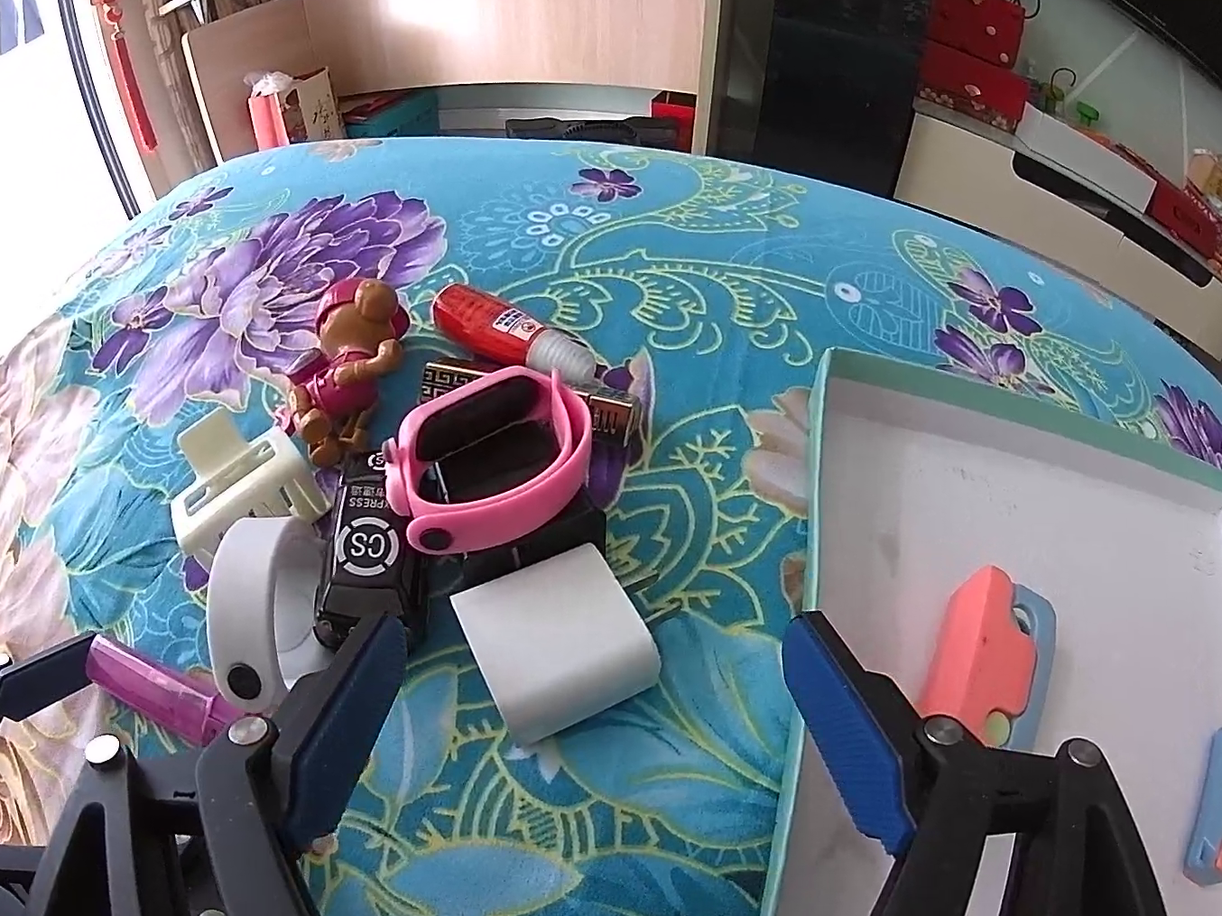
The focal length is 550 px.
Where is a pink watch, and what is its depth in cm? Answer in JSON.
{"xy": [499, 519], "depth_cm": 13.4}
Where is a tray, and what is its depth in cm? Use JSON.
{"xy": [940, 474], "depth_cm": 18.3}
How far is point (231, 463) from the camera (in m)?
0.16
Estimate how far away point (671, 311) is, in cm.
24.2
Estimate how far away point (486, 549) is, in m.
0.14
